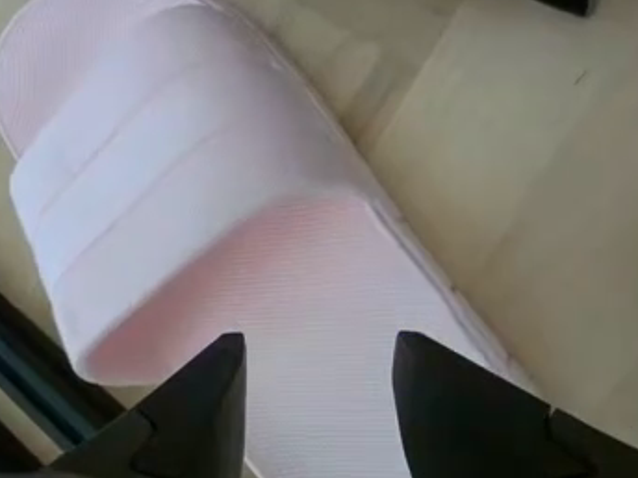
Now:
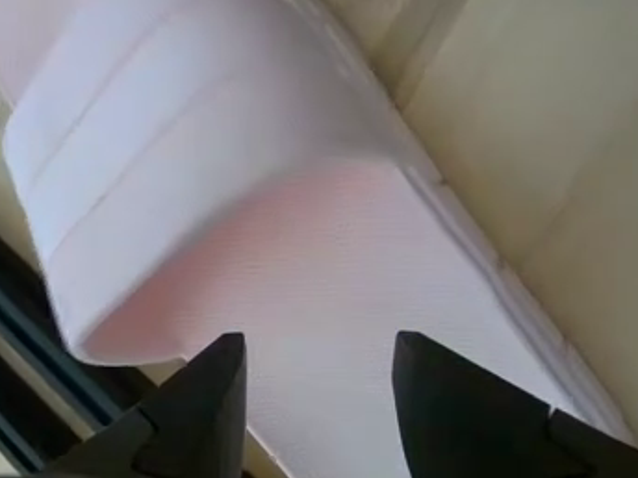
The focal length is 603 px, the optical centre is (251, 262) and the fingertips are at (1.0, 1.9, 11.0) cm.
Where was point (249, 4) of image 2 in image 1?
[244, 68]
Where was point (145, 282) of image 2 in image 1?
[148, 301]
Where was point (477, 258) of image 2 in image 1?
[436, 281]
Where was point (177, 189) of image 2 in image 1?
[181, 218]
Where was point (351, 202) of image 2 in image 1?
[328, 234]
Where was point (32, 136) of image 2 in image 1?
[44, 172]
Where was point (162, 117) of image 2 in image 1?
[169, 158]
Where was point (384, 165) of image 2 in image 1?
[357, 201]
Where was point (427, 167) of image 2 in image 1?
[390, 206]
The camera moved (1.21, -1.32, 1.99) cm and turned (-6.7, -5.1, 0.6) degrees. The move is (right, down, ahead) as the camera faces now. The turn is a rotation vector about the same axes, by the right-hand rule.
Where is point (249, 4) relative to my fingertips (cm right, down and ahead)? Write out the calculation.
Same point in image 1: (244, 68)
Lens distortion: small
Without the rotation = (244, 68) rotated by (6.7, 5.1, -0.6) degrees = (296, -14)
Shift in x = 296 - 249 = 47 px
Pixels from centre = 296 - 251 = 45 px
Depth = (focal length × move right - pixels from centre × move ahead) / shift = (603 × 1.21 - 45 × 1.99) / 47 = (729.63 - 89.55) / 47 = 640.08 / 47 = 13.6 cm
Right of the camera = (x - centre x) × depth / focal length = (249 - 251) × 13.6 / 603 = 0.0 cm
Down from the camera = (y - centre y) × depth / focal length = (4 - 262) × 13.6 / 603 = -5.8 cm
From the fingertips = (right, down, depth) - fingertips = (0.0, -5.8, 13.6) - (1.0, 1.9, 11.0) = (-1.0, -7.7, 2.6) cm
Between the fingers? no
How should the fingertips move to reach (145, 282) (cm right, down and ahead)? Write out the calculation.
Same point in image 1: (148, 301)
Lens distortion: small
Without the rotation = (148, 301) rotated by (6.7, 5.1, -0.6) degrees = (203, 231)
Shift in x = 203 - 145 = 58 px
Pixels from centre = 203 - 251 = -48 px
Depth = (focal length × move right - pixels from centre × move ahead) / shift = (603 × 1.21 - (-48) × 1.99) / 58 = (729.63 - (-95.52)) / 58 = 825.15 / 58 = 14.2 cm
Right of the camera = (x - centre x) × depth / focal length = (145 - 251) × 14.2 / 603 = -2.5 cm
Down from the camera = (y - centre y) × depth / focal length = (282 - 262) × 14.2 / 603 = 0.5 cm
From the fingertips = (right, down, depth) - fingertips = (-2.5, 0.5, 14.2) - (1.0, 1.9, 11.0) = (-3.5, -1.4, 3.2) cm
Between the fingers? no
